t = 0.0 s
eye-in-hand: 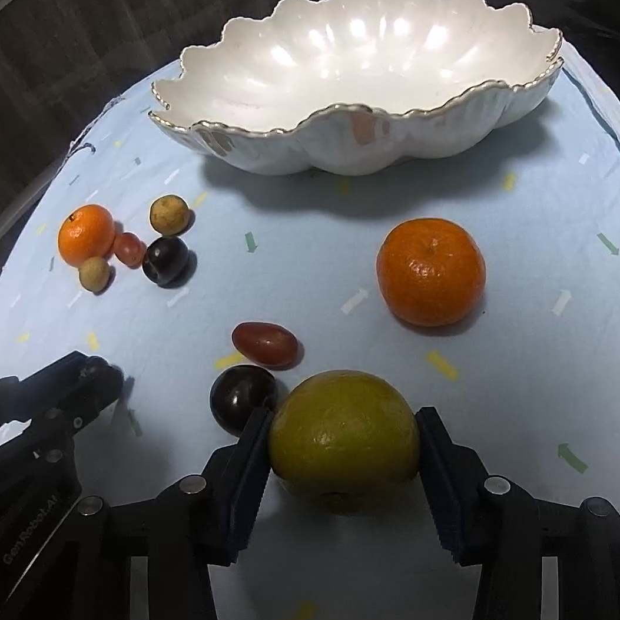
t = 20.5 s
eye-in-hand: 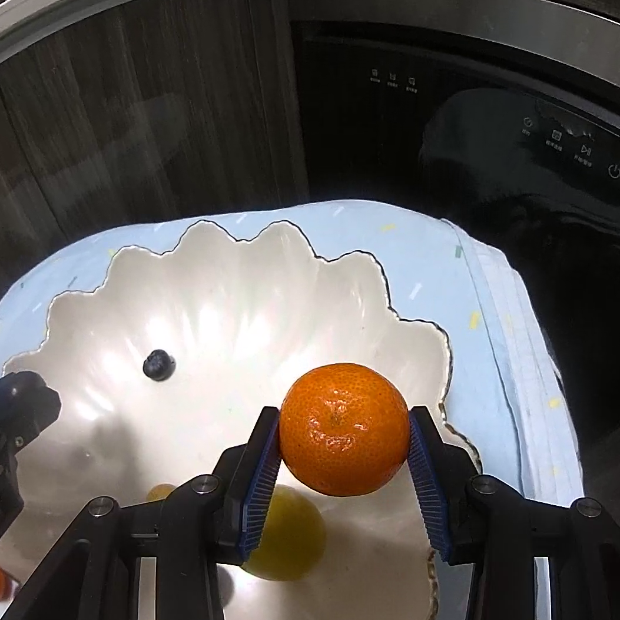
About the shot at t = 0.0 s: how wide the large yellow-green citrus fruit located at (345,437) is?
Approx. 4.3 centimeters.
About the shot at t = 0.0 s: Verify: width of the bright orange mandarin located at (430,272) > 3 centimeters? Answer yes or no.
Yes.
